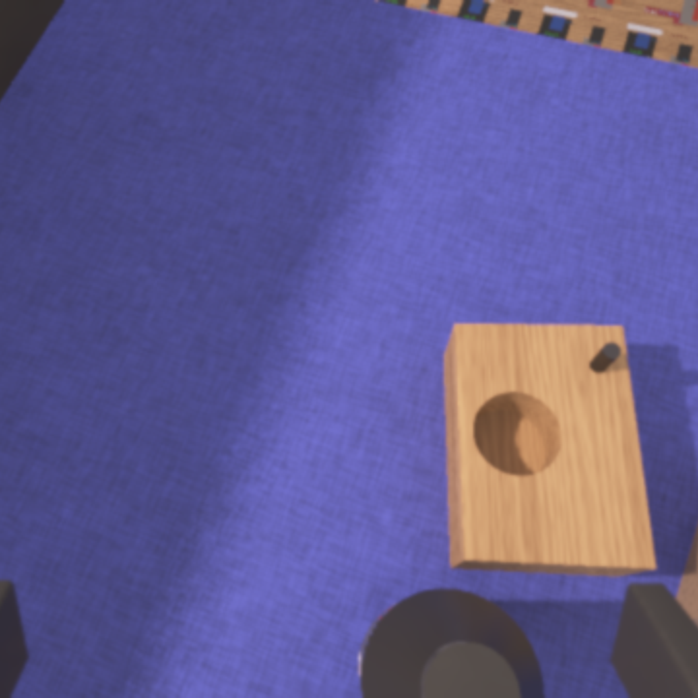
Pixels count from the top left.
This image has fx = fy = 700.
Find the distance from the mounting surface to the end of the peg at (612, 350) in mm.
22
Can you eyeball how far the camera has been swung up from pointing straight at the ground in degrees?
22
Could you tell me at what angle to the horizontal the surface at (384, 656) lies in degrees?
56
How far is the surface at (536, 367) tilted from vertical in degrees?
90
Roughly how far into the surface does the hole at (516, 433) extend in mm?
33
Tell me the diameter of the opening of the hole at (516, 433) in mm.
45
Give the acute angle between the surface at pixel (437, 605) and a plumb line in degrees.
34
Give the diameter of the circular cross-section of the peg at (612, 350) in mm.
9
